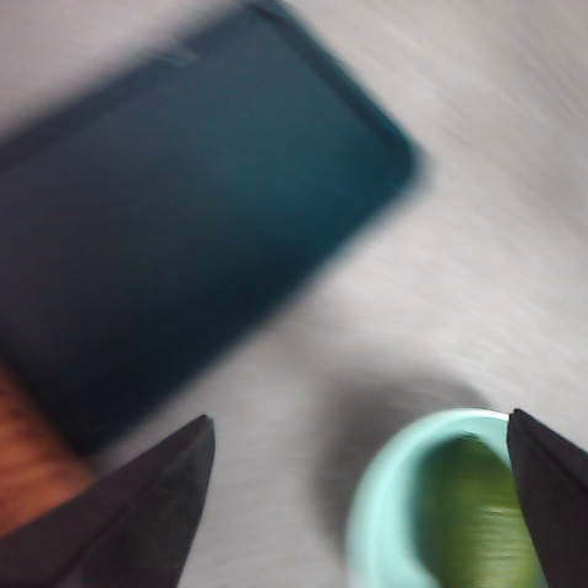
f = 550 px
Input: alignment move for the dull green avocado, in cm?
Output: Along its own axes, the gripper should go toward the dull green avocado by 5 cm right and 12 cm down.
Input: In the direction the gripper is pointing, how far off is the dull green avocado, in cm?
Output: Along the gripper's pointing direction, the dull green avocado lies ahead of the fingertips by 9 cm.
